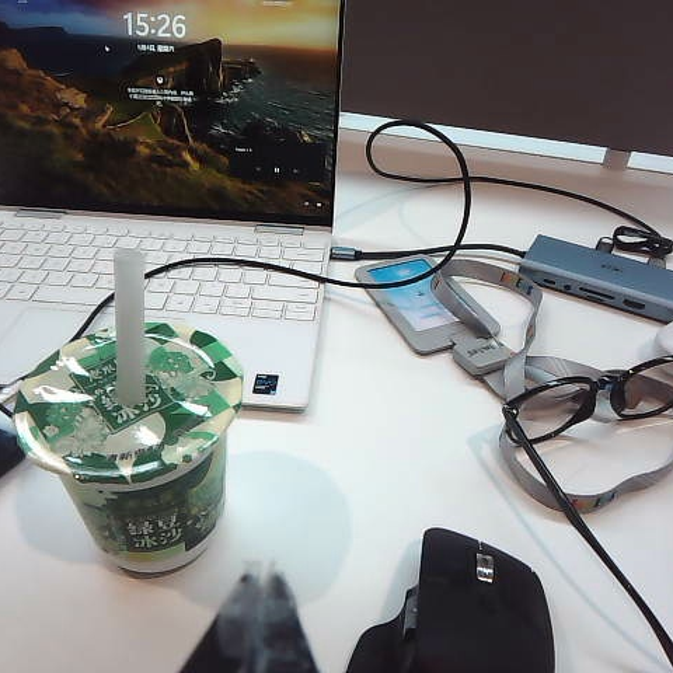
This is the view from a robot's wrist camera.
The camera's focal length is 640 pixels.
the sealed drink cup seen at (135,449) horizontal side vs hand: left
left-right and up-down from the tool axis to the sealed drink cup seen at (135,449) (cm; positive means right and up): -6.1, -7.8
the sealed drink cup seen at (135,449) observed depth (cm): 23.6
